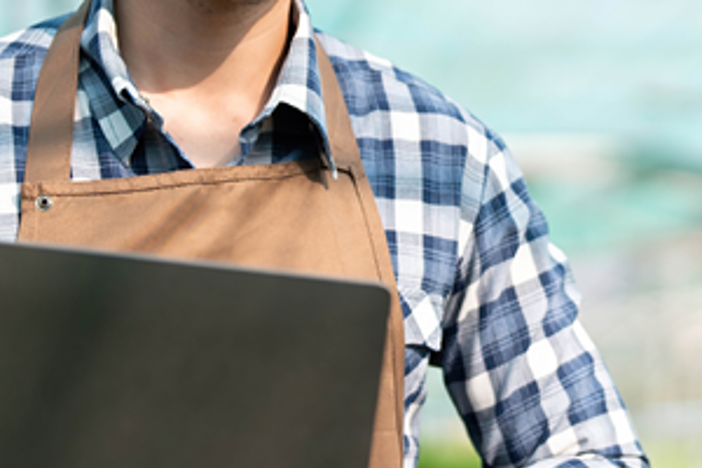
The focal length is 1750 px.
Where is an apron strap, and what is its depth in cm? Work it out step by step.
Position in the image: (338, 118)
Endpoints: (317, 38), (354, 174)
Span in pixels = sqrt((354 - 317)^2 + (174 - 38)^2) = 141 px
Actual span ≈ 9.5 cm
Distance = focal length * actual span / span in pixels = 1750 * 9.5 / 141 = 117.9 cm
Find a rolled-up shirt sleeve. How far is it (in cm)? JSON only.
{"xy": [532, 431], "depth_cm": 121.2}
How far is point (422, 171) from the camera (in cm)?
120.2
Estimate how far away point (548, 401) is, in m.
1.204
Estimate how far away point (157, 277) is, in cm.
92.3
